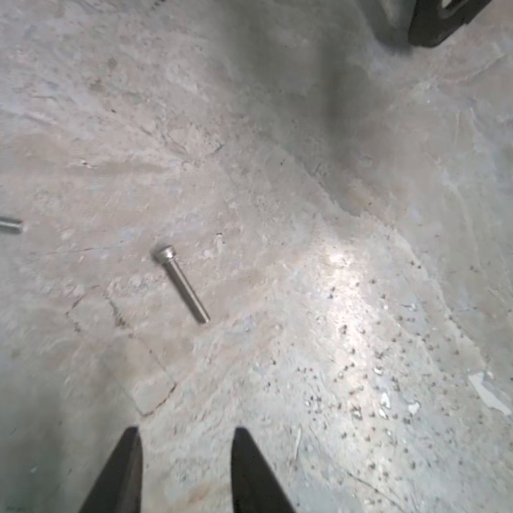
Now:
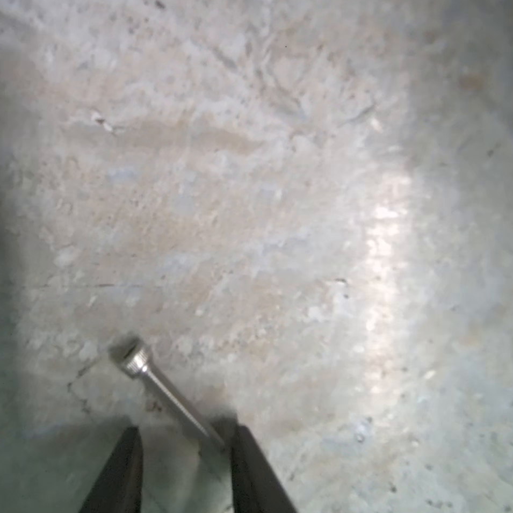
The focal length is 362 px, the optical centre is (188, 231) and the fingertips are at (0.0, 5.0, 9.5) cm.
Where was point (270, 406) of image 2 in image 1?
[190, 314]
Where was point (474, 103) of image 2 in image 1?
[268, 142]
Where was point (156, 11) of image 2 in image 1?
[112, 113]
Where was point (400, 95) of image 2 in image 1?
[232, 141]
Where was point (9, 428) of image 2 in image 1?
[27, 349]
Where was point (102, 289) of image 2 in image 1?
[87, 251]
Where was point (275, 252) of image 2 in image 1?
[182, 221]
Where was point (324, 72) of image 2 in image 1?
[194, 134]
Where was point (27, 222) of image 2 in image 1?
[44, 217]
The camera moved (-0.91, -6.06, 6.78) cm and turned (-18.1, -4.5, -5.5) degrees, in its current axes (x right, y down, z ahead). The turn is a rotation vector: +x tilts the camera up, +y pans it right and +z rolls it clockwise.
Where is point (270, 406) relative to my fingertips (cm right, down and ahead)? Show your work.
Same point in image 1: (190, 314)
Lens distortion: small
With the camera's turn undone = (190, 314) rotated by (18.1, 4.5, 5.5) degrees = (216, 200)
Shift in y = 200 - 406 = -206 px
Pixels from centre = 200 - 231 = -31 px
Depth = (focal length · move down - pixels from centre · move ahead) / shift = (362 · (-6.06) - (-31) · 6.78) / (-206) = (-2193.72 - (-210.18)) / (-206) = -1983.54 / (-206) = 9.6 cm
Right of the camera ≈ 2.2 cm
Down from the camera ≈ 4.4 cm
Offset = (right, down, depth) - fingertips = (2.2, 4.4, 9.6) - (0.0, 5.0, 9.5) = (2.2, -0.6, 0.1) cm
Would the fingertips close on that exact spot? maybe
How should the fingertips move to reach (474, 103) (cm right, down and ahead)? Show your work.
Same point in image 1: (268, 142)
Lens distortion: small
With the camera's turn undone = (268, 142) rotated by (18.1, 4.5, 5.5) degrees = (328, 13)
Shift in x = 328 - 474 = -146 px
Pixels from centre = 328 - 188 = 140 px
Depth = (focal length · move right - pixels from centre · move ahead) / shift = (362 · (-0.91) - 140 · 6.78) / (-146) = (-329.42 - 949.2) / (-146) = -1278.62 / (-146) = 8.8 cm
Right of the camera ≈ 7.0 cm
Down from the camera ≈ -2.9 cm
Offset = (right, down, depth) - fingertips = (7.0, -2.9, 8.8) - (0.0, 5.0, 9.5) = (7.0, -7.9, -0.7) cm
Would the fingertips close on that exact spot? no
